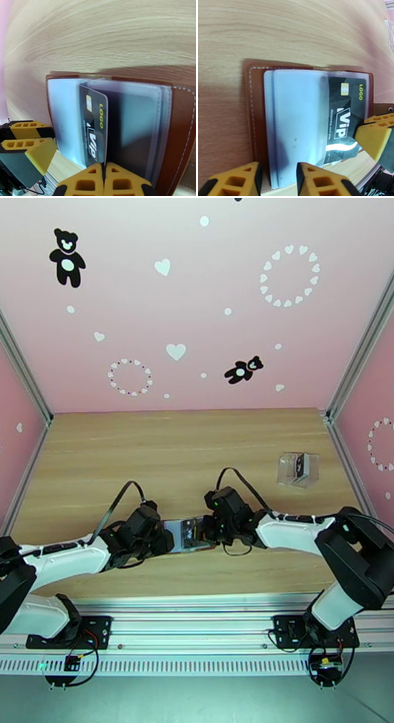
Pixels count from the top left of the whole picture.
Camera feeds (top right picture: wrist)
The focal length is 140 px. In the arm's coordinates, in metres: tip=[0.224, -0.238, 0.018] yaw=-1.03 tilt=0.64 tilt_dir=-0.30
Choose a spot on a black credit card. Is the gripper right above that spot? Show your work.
Black credit card: pixel (343, 109)
Where the gripper would land: (277, 164)
Gap right in the image ≈ 0.064 m
Gap up in the image ≈ 0.039 m
Image right, in the arm's axes = (cos(yaw), sin(yaw)) = (cos(-1.03), sin(-1.03)) = (0.515, -0.857)
Image up, in the arm's axes = (-sin(yaw), cos(yaw)) = (0.857, 0.515)
Move = gap right × image right + gap up × image up = 0.064 × (0.515, -0.857) + 0.039 × (0.857, 0.515) = (0.066, -0.035) m
New position = tip + move = (0.224, -0.238) + (0.066, -0.035) = (0.290, -0.273) m
Distance to move = √(0.066² + (-0.035)²) = 0.075 m
Lined up (within 0.02 m)? 0.075 ≥ 0.02, so no
